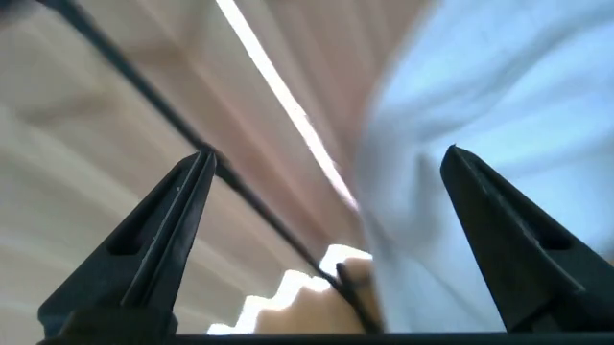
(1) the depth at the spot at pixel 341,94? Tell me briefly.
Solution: From the lens, the spot at pixel 341,94 is about 71.8 centimeters away.
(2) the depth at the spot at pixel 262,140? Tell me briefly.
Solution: From the lens, the spot at pixel 262,140 is about 75.5 centimeters away.
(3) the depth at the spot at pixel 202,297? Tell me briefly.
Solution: From the lens, the spot at pixel 202,297 is about 102.5 centimeters away.
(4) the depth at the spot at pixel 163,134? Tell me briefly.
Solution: From the lens, the spot at pixel 163,134 is about 65.0 centimeters away.
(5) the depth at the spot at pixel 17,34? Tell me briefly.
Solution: From the lens, the spot at pixel 17,34 is about 47.2 centimeters away.
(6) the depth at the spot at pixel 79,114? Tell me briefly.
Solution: From the lens, the spot at pixel 79,114 is about 56.6 centimeters away.
